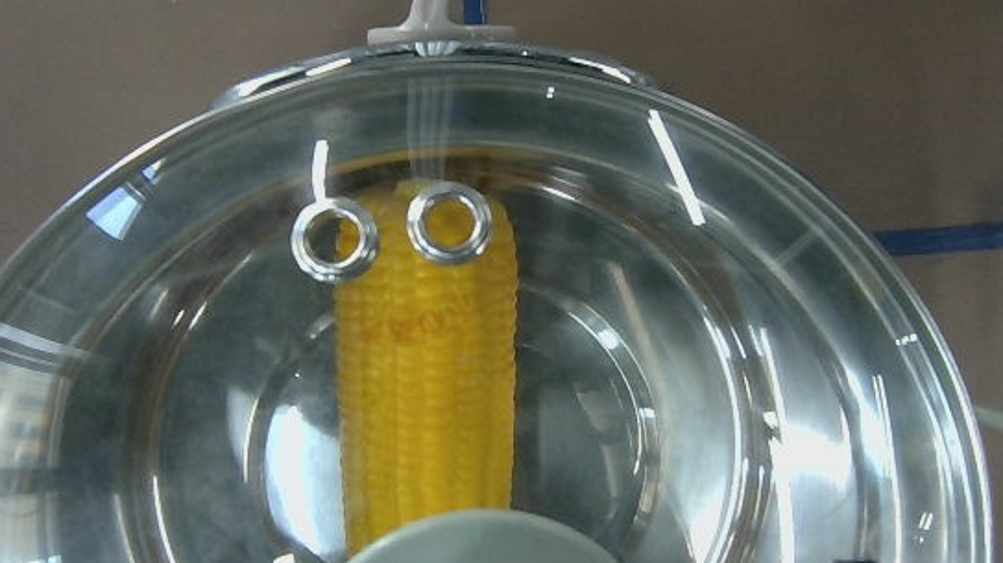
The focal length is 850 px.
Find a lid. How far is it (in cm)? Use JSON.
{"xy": [423, 279], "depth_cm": 22.2}
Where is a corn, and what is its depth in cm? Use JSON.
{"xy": [423, 329], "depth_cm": 22.5}
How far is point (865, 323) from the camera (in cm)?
19.9
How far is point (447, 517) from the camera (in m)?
0.154
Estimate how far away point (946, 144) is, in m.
0.324
